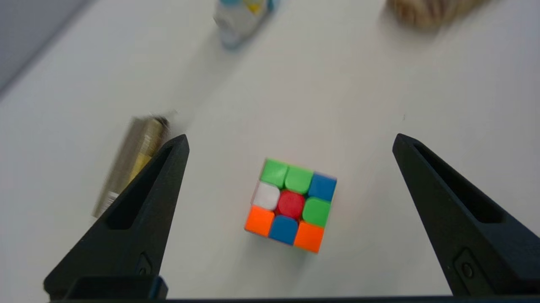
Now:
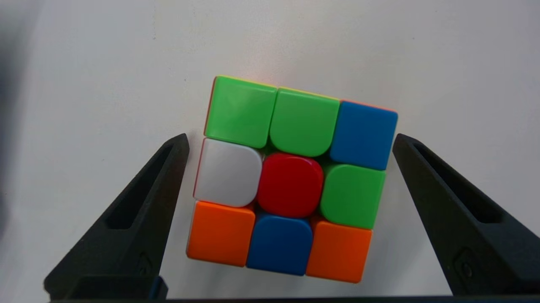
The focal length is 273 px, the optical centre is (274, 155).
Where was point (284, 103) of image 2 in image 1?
[291, 170]
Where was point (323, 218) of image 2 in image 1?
[302, 219]
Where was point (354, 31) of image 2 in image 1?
[337, 145]
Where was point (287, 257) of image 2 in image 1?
[286, 235]
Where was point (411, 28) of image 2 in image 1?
[367, 145]
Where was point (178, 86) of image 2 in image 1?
[245, 163]
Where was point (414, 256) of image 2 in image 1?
[370, 278]
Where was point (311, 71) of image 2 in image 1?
[313, 162]
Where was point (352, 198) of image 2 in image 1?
[316, 212]
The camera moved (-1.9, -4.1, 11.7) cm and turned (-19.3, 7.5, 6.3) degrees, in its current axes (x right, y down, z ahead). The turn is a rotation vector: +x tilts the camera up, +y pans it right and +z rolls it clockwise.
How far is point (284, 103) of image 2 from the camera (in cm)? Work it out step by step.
In image 1: (291, 170)
Lens distortion: small
Corrected for the turn = (291, 170) rotated by (19.3, -7.5, -6.3) degrees = (251, 76)
Shift in x = 251 - 284 = -33 px
Pixels from centre = 251 - 274 = -23 px
Depth = (focal length * move right - pixels from centre * move ahead) / shift = (273 * (-1.9) - (-23) * 11.7) / (-33) = (-518.7 - (-269.1)) / (-33) = -249.6 / (-33) = 7.6 cm
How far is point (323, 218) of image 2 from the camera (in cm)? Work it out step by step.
In image 1: (302, 219)
Lens distortion: small
Corrected for the turn = (302, 219) rotated by (19.3, -7.5, -6.3) degrees = (267, 124)
Shift in y = 124 - 218 = -94 px
Pixels from centre = 124 - 155 = -31 px
Depth = (focal length * move down - pixels from centre * move ahead) / shift = (273 * (-4.1) - (-31) * 11.7) / (-94) = (-1119.3 - (-362.7)) / (-94) = -756.6 / (-94) = 8.0 cm
